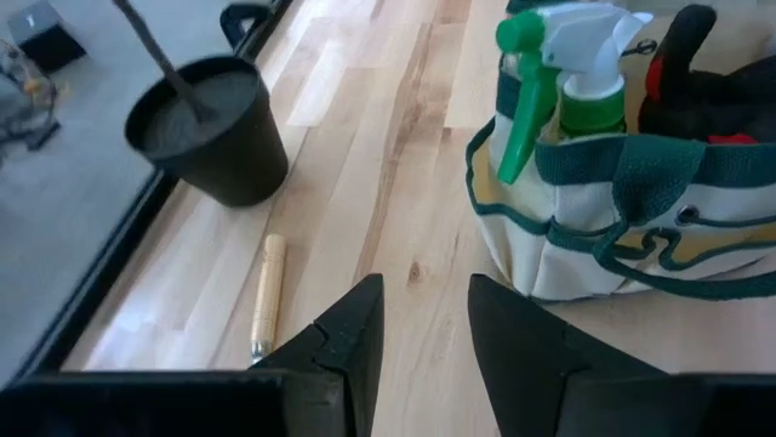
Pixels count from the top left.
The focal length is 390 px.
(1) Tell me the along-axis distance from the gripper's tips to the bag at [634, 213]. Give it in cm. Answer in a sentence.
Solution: The forward distance from the fingertips along the gripper's axis to the bag at [634, 213] is 6.2 cm.
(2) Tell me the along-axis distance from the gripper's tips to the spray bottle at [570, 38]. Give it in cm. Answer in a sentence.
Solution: The forward distance from the fingertips along the gripper's axis to the spray bottle at [570, 38] is 7.6 cm.
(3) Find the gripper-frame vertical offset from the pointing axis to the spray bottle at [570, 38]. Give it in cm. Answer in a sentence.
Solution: The gripper's vertical error to the spray bottle at [570, 38], expressed in its own frame, is 7.1 cm up.
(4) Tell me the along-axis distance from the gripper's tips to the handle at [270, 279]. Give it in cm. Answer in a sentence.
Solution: The forward distance from the fingertips along the gripper's axis to the handle at [270, 279] is 18.3 cm.
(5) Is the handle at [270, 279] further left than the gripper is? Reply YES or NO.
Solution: YES
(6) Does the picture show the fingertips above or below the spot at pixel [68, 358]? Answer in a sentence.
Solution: The fingertips appear above the spot at pixel [68, 358] in the picture.
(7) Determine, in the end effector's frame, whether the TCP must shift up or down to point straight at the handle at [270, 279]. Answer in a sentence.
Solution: In the tool frame, the vertical direction toward the handle at [270, 279] is down.
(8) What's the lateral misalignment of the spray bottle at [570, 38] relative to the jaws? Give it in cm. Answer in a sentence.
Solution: Compared with the fingertips, the spray bottle at [570, 38] sits off to the side by 6.1 cm right.
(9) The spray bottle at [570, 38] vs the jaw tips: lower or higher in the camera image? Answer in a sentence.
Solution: The spray bottle at [570, 38] is higher in the camera image.
